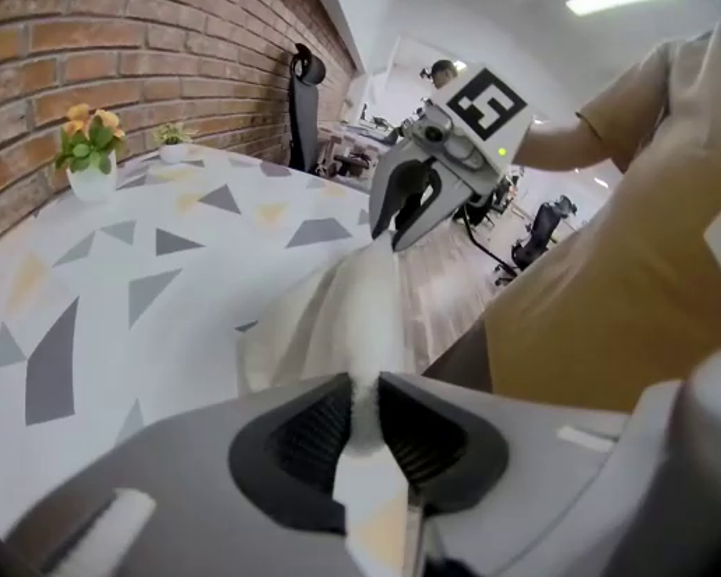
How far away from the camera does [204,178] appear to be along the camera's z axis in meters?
0.302

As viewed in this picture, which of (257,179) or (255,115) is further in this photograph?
(255,115)

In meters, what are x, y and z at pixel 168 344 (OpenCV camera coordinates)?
(-0.153, 0.048, 0.130)

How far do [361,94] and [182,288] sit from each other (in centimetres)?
280.4

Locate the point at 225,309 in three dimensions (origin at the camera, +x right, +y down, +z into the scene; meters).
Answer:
(-0.123, 0.021, 0.172)

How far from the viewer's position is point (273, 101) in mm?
687

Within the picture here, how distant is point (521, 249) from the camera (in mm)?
1835

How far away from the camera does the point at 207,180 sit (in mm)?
299

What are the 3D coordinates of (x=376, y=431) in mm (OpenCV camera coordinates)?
(10, 86, 115)

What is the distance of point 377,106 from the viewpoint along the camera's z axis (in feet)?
10.697

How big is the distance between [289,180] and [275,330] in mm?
351

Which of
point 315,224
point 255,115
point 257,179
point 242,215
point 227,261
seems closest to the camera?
point 227,261

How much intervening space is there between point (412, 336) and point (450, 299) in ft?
1.865

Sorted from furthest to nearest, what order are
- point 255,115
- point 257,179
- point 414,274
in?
point 414,274 → point 255,115 → point 257,179

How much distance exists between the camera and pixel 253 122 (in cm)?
64.6

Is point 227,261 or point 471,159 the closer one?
point 471,159

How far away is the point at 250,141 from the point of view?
699mm

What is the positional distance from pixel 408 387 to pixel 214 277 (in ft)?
0.669

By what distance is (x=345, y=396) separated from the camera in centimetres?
10.7

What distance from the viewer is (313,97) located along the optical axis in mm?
804

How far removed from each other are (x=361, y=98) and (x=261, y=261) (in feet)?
8.935

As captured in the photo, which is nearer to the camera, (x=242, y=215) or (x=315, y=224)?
(x=242, y=215)

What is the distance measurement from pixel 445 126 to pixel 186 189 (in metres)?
0.385
